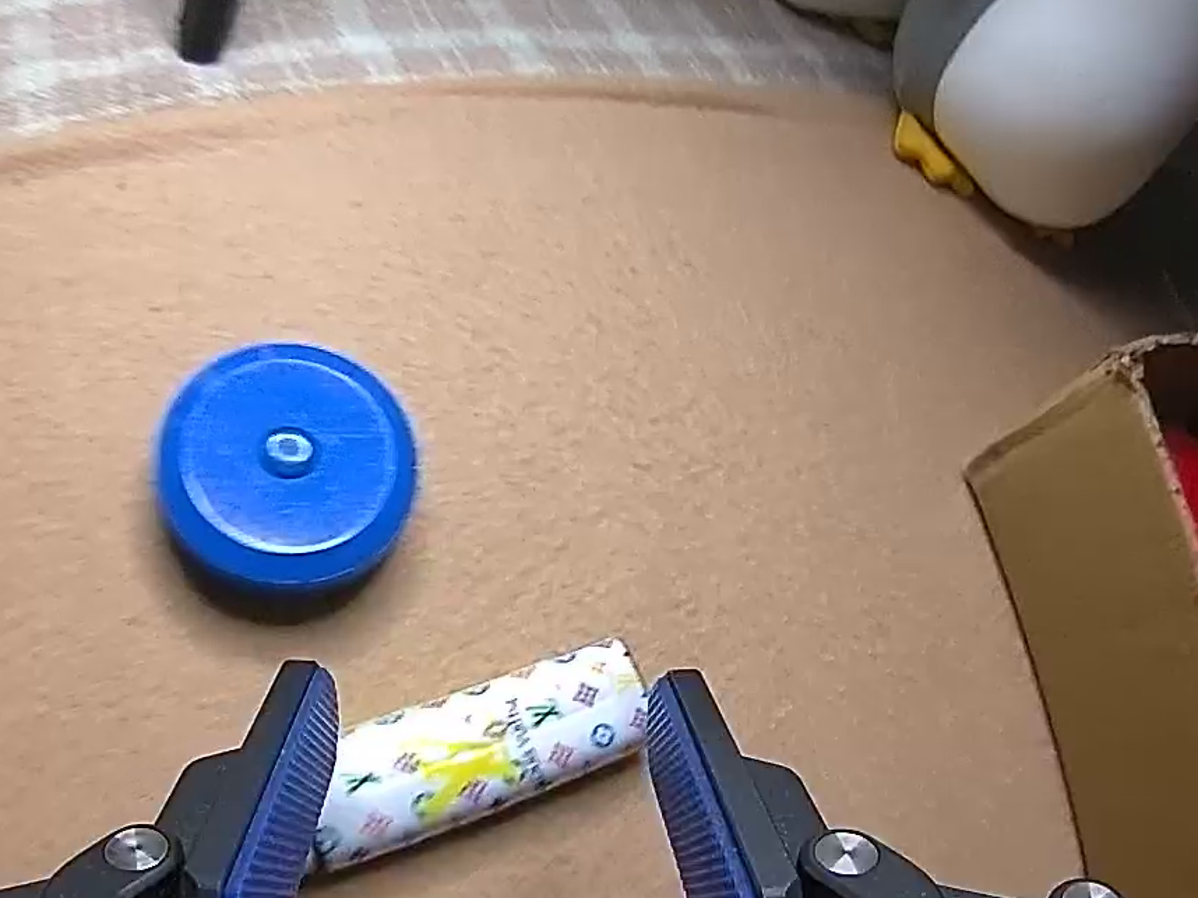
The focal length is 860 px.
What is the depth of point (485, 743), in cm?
14.5
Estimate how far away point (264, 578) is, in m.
0.14
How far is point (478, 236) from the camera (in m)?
0.21
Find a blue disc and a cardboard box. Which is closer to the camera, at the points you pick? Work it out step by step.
Blue disc: at (282, 454), depth ≈ 15.5 cm
Cardboard box: at (1082, 504), depth ≈ 18.3 cm
Comparison: 15.5 < 18.3
Answer: blue disc
